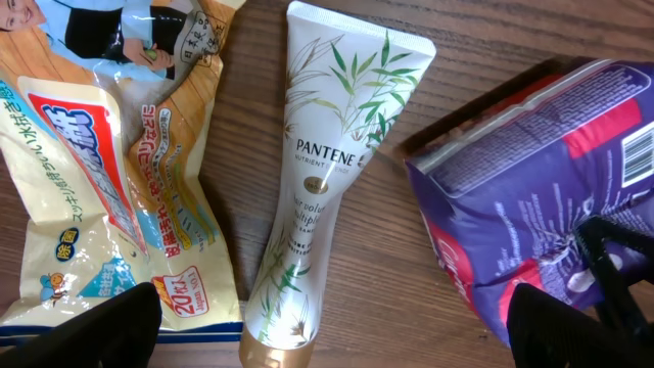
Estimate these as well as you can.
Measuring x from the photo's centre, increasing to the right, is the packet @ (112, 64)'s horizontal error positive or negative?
Negative.
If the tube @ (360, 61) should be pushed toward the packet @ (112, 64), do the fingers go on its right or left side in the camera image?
Right.
